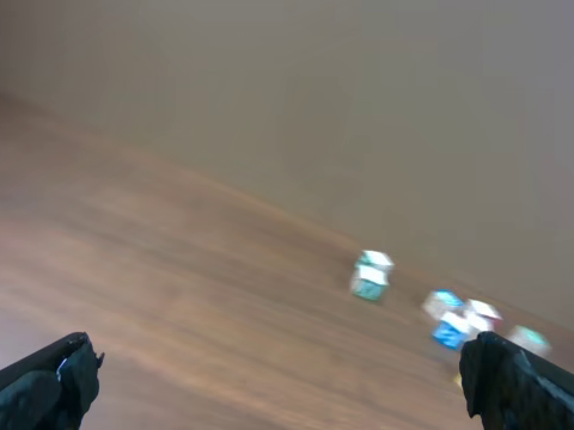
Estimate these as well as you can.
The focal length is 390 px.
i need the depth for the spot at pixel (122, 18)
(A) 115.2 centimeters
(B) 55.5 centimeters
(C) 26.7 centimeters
(B) 55.5 centimeters
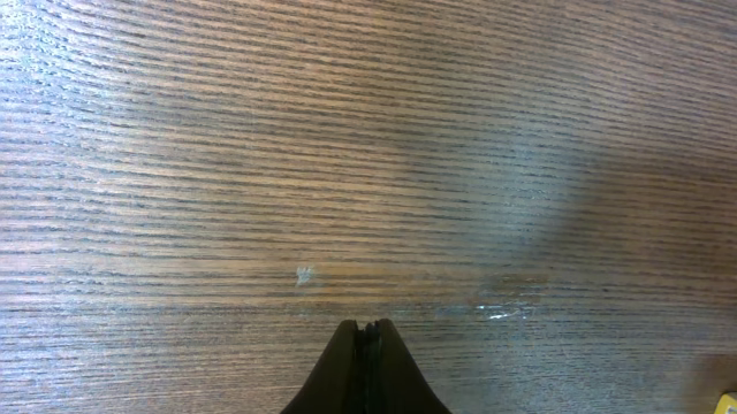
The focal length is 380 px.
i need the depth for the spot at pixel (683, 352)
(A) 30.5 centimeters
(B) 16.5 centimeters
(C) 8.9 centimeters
(B) 16.5 centimeters
